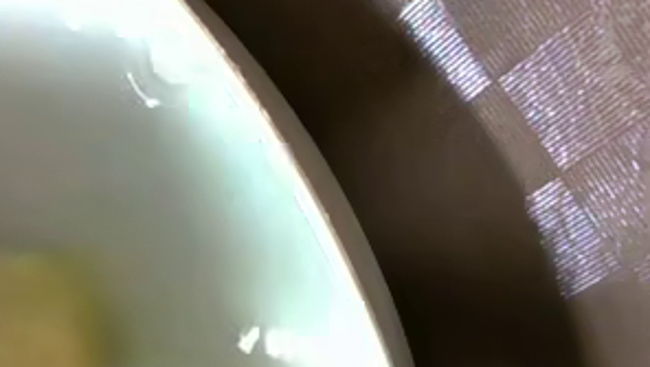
The surface at (479, 20) lies at roughly 8.0 centimeters from the camera.
A string stretched from the surface at (209, 31) to the surface at (479, 20) would measure 3.4 centimeters.
Seen from the camera, the surface at (359, 267) lies at a depth of 8.9 centimeters.
